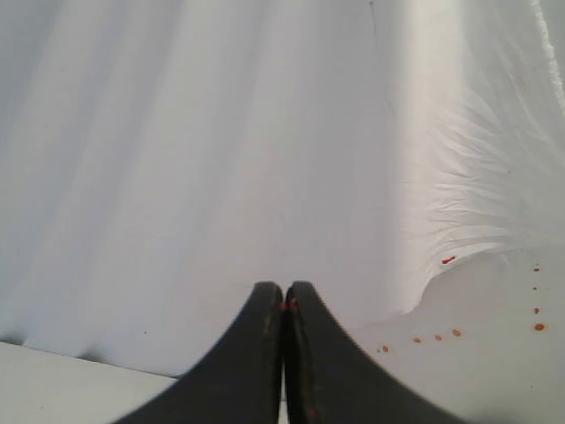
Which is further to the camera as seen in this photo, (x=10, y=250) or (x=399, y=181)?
(x=10, y=250)

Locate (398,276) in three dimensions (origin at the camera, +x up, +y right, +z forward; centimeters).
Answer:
(-6.2, 11.2, 49.5)

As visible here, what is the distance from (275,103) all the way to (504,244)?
0.924ft

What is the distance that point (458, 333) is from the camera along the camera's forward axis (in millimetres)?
566

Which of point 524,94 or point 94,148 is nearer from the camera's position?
point 524,94

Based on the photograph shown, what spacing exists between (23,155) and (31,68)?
0.454 feet

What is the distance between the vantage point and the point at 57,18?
2.275ft

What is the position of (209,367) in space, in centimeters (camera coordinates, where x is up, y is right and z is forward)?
(-2.4, -1.1, 7.9)

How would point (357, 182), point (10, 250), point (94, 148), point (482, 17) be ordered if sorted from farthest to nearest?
point (10, 250)
point (94, 148)
point (357, 182)
point (482, 17)

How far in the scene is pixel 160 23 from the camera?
61.8cm

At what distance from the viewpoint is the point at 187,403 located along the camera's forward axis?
0.067 metres

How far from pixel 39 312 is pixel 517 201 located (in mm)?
765

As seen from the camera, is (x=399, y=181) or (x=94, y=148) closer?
(x=399, y=181)

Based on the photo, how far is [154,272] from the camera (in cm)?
72.7

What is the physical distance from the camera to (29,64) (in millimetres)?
739

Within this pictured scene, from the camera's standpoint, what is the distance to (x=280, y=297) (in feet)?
0.353

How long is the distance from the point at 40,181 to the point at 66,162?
71mm

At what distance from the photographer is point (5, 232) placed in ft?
2.828

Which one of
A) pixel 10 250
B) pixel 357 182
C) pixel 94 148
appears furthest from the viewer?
pixel 10 250

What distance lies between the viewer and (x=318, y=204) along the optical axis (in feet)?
1.895

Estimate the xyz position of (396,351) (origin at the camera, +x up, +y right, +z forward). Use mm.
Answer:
(-161, 133, 599)

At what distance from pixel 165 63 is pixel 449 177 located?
36.7 centimetres

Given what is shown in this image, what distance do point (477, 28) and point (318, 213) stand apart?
24.5 cm
